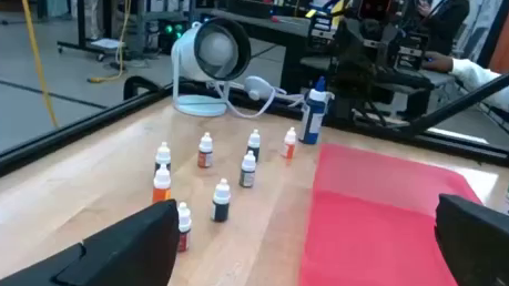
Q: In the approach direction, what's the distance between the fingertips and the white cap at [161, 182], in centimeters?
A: 24.8
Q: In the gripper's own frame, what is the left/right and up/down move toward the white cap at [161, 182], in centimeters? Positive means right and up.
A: (-12.8, -11.4)
